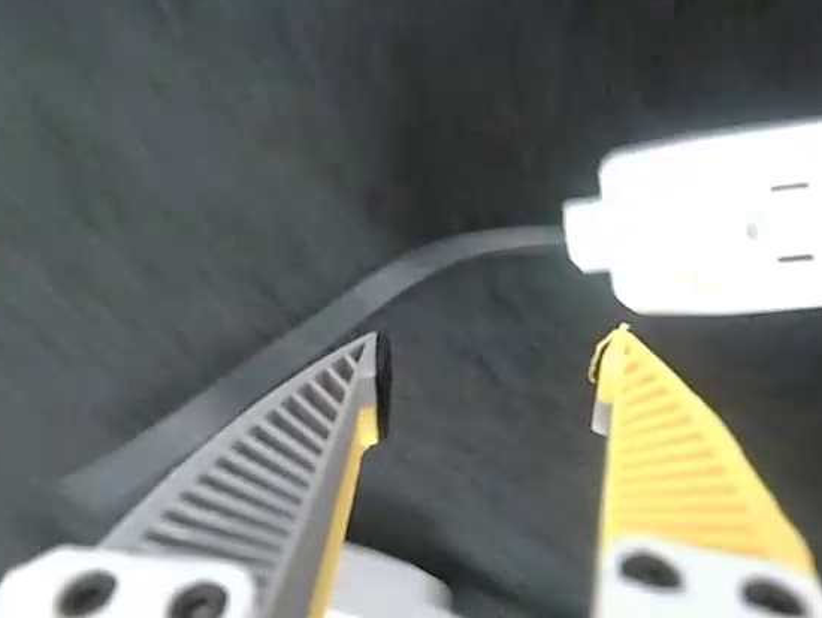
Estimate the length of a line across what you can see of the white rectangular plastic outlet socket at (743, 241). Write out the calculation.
Real span: about 3.3 cm
Edges: (734, 129), (749, 313)
Span in the image = sqrt((749 - 734)^2 + (313 - 129)^2) = 185 px
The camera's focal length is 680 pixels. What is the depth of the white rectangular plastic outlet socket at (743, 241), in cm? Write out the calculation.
Depth = focal length * real span / span in the image = 680 * 3.3 / 185 = 12.1 cm
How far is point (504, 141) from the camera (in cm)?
14.7
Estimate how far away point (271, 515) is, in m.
0.09
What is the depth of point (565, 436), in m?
0.15
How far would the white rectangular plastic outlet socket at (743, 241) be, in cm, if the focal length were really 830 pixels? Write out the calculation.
Depth = focal length * real span / span in the image = 830 * 3.3 / 185 = 14.8 cm
